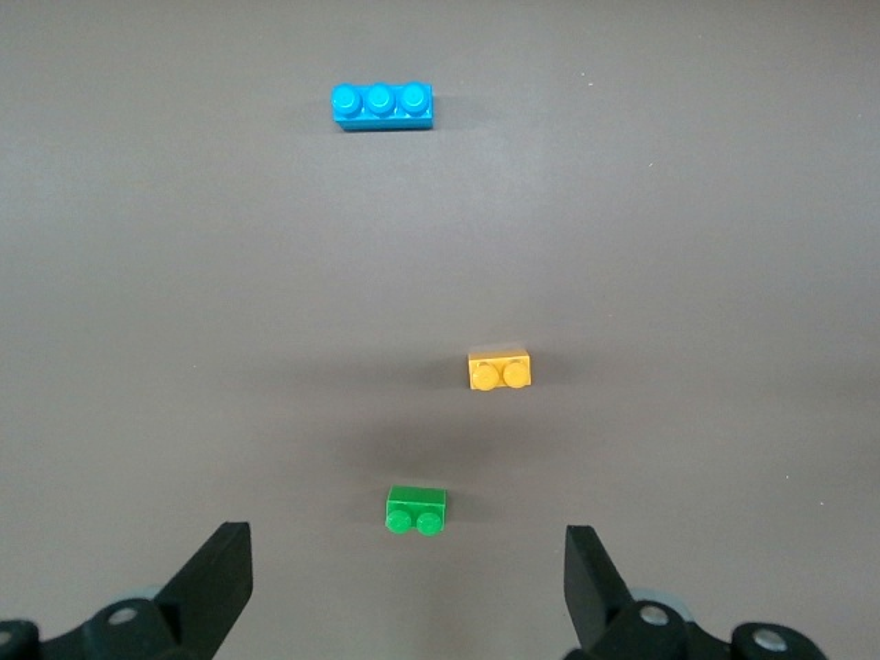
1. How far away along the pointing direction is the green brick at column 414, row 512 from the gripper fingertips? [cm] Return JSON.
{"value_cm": 39.2}
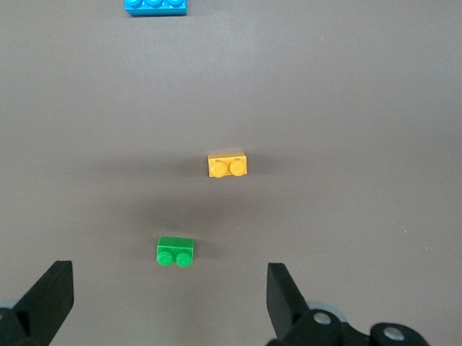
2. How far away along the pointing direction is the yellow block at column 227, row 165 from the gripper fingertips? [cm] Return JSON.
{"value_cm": 37.8}
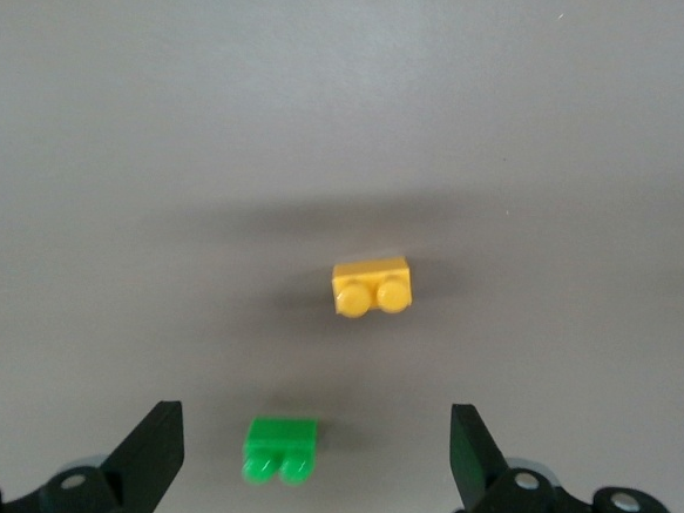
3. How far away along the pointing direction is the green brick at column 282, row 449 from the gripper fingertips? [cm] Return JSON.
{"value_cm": 23.2}
